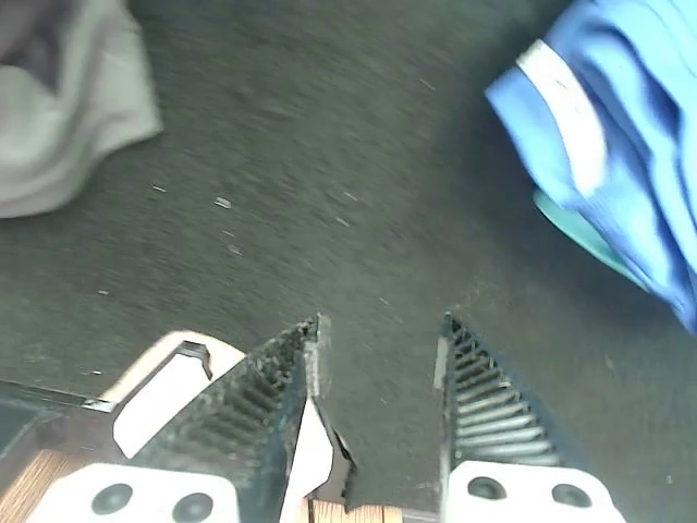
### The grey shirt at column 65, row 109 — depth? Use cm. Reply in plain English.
About 20.1 centimeters.

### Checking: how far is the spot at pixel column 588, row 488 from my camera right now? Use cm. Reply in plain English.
Close to 7.5 centimeters.

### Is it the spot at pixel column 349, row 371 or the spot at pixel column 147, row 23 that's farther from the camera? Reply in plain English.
The spot at pixel column 349, row 371.

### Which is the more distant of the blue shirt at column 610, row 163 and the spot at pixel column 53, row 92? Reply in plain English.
The more distant is the spot at pixel column 53, row 92.

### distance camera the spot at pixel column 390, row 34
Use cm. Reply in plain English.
It's about 19.0 centimeters away.

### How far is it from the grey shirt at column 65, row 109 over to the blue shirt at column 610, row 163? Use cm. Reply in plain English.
Straight line: 20.7 centimeters.

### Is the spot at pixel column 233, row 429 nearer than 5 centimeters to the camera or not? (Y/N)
N

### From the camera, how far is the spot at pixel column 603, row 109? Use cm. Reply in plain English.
16.2 centimeters, roughly.

